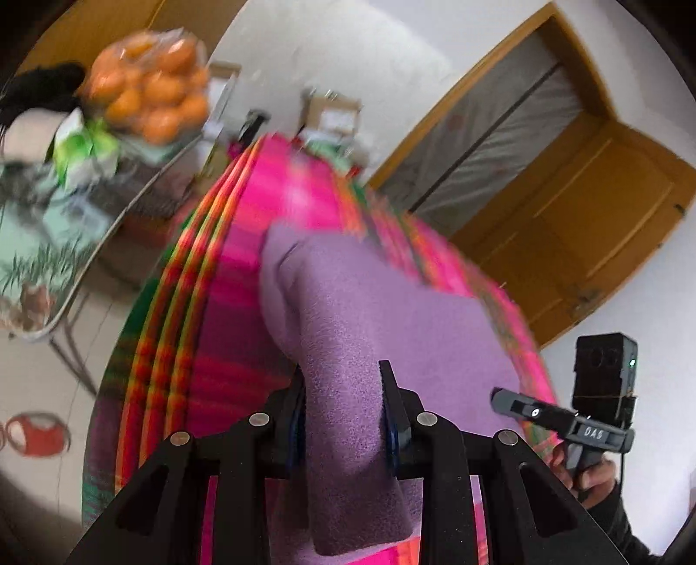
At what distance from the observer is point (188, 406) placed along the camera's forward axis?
99 millimetres

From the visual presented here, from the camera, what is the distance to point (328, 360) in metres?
0.10

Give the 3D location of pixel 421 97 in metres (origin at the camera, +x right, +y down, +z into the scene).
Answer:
(0.326, -0.874, 0.887)

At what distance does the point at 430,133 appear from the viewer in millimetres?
1245

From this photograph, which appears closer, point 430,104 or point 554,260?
point 430,104

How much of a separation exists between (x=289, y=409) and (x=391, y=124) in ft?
4.05

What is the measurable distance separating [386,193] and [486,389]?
155.2 cm

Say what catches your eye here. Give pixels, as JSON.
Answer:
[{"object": "purple fleece cloth", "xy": [392, 313]}, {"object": "side table", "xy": [52, 244]}, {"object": "wooden door", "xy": [587, 226]}]

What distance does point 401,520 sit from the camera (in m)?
0.06

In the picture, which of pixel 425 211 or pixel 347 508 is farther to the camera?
pixel 425 211

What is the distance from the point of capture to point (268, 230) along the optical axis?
197 mm

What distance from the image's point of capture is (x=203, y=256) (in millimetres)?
151

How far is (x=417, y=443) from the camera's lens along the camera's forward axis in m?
0.07

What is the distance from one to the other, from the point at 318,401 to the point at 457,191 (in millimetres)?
1790

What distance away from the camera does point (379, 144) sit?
1061 mm

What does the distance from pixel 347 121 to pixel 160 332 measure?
3.360ft

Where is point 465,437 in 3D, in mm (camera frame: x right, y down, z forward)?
(40, 46, 75)

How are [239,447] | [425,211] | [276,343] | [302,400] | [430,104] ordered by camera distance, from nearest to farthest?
[239,447], [302,400], [276,343], [430,104], [425,211]
